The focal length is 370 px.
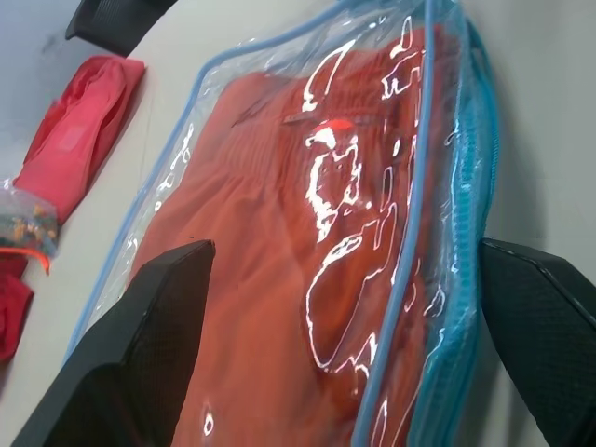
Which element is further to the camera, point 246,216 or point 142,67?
point 142,67

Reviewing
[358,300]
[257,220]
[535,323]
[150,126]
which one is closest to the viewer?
[535,323]

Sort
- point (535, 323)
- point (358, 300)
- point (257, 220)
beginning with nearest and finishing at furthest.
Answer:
point (535, 323)
point (358, 300)
point (257, 220)

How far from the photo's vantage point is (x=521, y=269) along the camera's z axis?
2.97 inches

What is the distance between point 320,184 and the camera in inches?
5.25

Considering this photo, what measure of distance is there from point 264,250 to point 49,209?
424 mm

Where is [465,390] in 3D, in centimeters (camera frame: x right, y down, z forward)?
(3.9, 3.8, 8.4)

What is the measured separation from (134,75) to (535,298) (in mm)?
575

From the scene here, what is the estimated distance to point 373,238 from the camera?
0.355ft

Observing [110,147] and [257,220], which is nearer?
[257,220]

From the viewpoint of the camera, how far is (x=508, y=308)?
79 millimetres

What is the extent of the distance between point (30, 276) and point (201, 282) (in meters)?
0.462

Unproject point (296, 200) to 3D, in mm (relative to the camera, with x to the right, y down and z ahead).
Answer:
(0, -9, 138)

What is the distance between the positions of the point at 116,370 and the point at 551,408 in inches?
3.11

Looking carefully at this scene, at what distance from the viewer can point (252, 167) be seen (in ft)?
0.549

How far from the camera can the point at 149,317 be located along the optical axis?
6.4cm

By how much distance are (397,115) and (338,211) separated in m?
0.040

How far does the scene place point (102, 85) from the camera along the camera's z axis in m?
0.537

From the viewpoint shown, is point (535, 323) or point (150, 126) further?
point (150, 126)

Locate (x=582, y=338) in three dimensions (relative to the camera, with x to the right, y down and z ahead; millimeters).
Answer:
(48, 19, 61)

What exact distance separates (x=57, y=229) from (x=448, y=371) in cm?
51.1

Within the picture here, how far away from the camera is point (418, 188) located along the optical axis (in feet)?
0.341

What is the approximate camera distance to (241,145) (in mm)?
180
